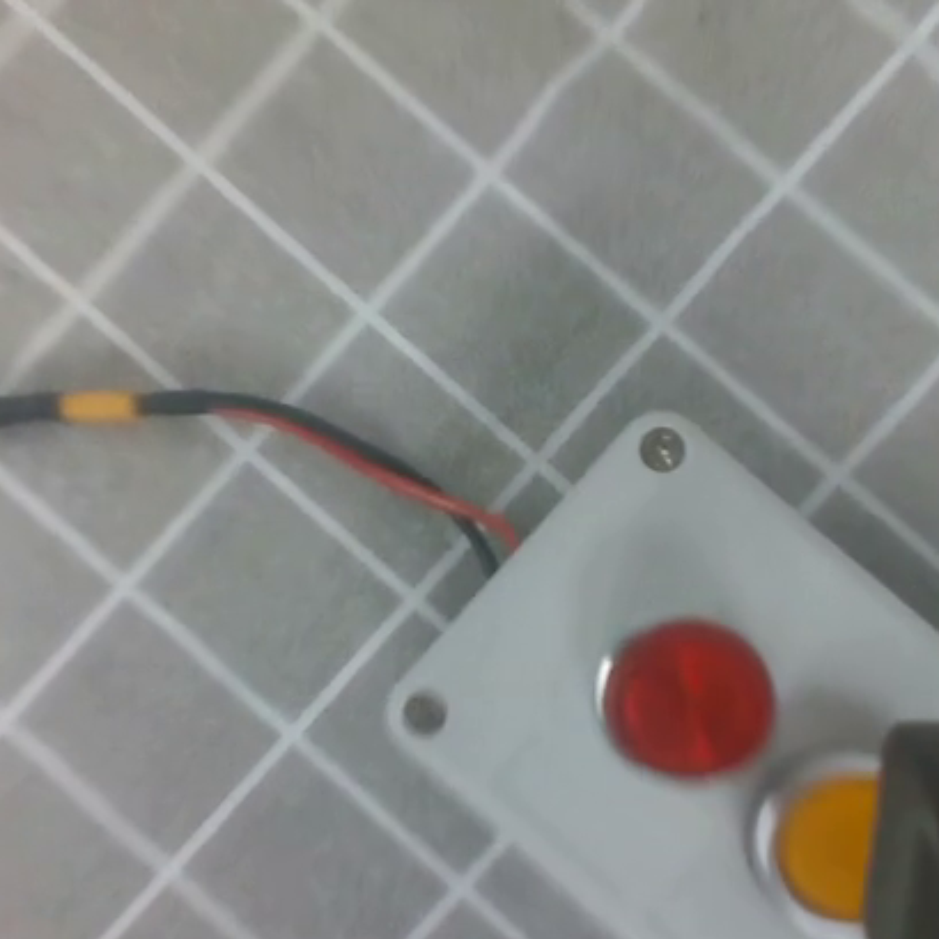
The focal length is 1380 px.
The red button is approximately 2.6 cm in width.
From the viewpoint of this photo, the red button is 21.1 cm away.
